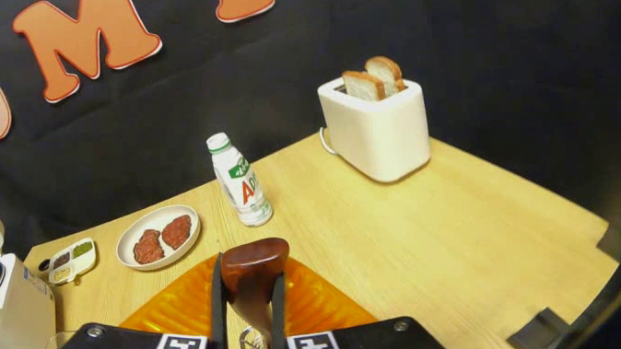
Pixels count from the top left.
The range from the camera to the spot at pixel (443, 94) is 95.6 cm.
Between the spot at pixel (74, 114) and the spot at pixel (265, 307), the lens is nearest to the spot at pixel (265, 307).
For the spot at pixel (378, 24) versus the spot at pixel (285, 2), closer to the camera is the spot at pixel (285, 2).
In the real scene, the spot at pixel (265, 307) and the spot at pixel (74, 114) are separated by 77.7 cm, point to point.
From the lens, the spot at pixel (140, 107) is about 63.5 cm away.
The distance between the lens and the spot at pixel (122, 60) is 56.0 cm.
